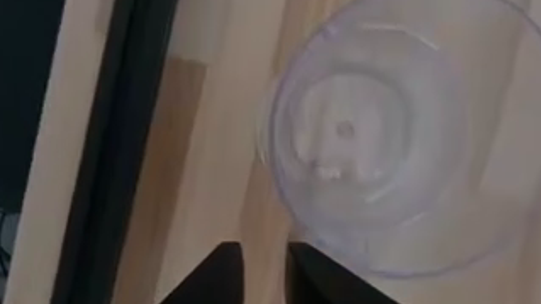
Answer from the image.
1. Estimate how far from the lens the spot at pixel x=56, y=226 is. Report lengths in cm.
19.7 cm
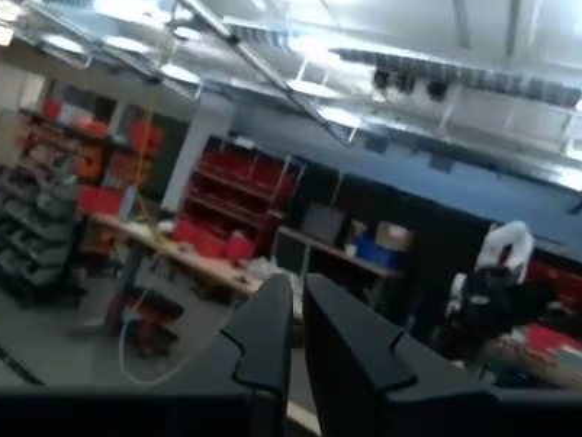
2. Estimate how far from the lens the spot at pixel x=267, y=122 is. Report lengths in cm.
535.1 cm
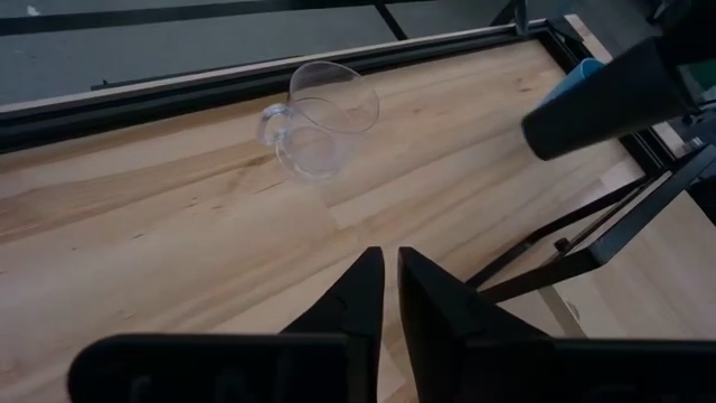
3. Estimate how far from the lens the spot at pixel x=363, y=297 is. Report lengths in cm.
7.2 cm
